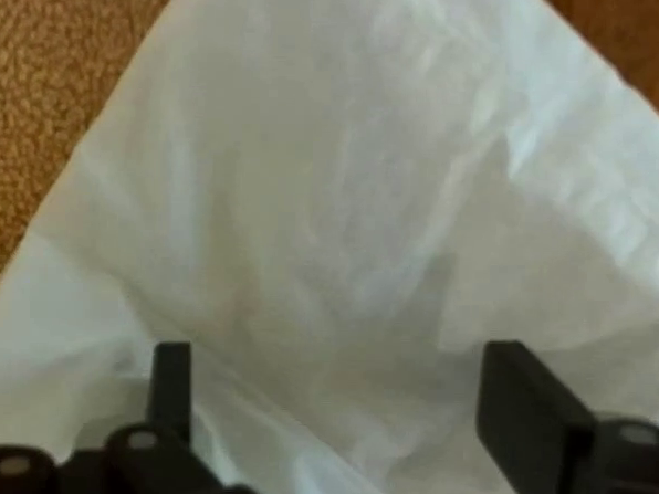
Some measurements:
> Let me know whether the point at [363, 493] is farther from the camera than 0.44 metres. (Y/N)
N.
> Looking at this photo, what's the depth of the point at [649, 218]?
Somewhere near 17.1 centimetres.
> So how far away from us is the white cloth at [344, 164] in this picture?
About 16.2 centimetres from the camera.
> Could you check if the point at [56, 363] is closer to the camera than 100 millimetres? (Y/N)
N.
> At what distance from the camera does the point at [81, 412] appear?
Roughly 16.6 centimetres from the viewpoint.
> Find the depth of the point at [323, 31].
About 15.7 centimetres.
